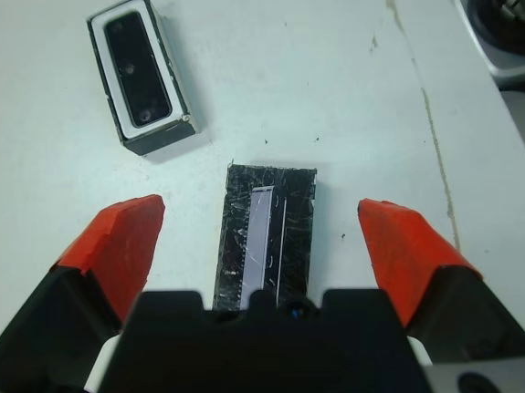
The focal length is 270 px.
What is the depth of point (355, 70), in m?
0.19
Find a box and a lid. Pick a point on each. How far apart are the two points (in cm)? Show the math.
Box: pixel (183, 119), depth ~ 18.3 cm
Lid: pixel (266, 241), depth ~ 16.4 cm
Difference in the image plane ~ 9.7 cm
Depth difference = 18.3 - 16.4 = 1.9 cm
Distance = sqrt(difference in the image plane**2 + depth difference**2) = sqrt(9.7**2 + 1.9**2) = 9.9 cm
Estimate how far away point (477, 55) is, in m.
0.18
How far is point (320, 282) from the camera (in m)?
0.18
